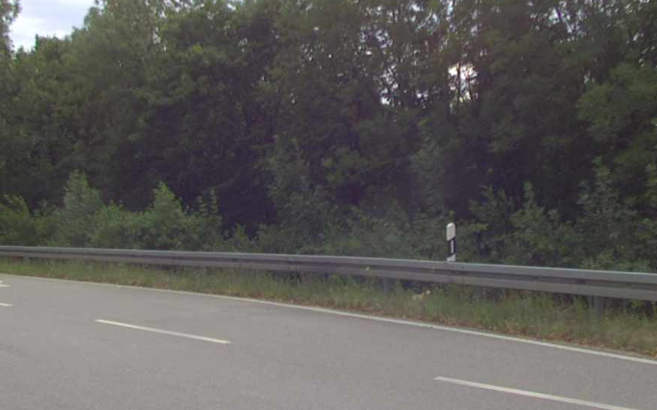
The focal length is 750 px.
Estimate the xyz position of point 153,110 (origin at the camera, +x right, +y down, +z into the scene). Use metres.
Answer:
(-6.42, -3.37, 27.32)

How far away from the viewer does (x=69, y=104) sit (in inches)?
1464

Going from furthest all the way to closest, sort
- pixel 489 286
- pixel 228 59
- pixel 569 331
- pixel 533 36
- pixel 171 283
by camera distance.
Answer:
1. pixel 228 59
2. pixel 533 36
3. pixel 171 283
4. pixel 489 286
5. pixel 569 331

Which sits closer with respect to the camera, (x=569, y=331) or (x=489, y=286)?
(x=569, y=331)

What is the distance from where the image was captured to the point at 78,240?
75.2 feet

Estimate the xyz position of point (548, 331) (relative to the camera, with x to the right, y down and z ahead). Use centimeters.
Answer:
(260, 147, 904)

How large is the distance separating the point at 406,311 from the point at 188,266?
25.0ft

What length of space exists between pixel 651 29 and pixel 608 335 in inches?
492

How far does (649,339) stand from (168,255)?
11.3 m

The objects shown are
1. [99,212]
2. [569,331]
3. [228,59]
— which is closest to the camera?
[569,331]

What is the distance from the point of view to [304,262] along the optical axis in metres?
13.8

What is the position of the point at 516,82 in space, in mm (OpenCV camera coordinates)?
(4056, -2589, 16504)

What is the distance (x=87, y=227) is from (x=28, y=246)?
455 cm

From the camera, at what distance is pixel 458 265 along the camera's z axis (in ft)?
36.3

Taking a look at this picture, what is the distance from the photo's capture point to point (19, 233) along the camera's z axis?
26754 millimetres

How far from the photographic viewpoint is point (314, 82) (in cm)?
2518

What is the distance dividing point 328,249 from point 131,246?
748cm

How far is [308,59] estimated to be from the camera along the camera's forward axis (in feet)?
82.0

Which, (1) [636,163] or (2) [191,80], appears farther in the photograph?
(2) [191,80]

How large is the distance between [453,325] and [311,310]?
2.68 metres

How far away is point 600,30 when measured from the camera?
17093 millimetres

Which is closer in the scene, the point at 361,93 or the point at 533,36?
the point at 533,36

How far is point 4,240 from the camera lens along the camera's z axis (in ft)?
86.8
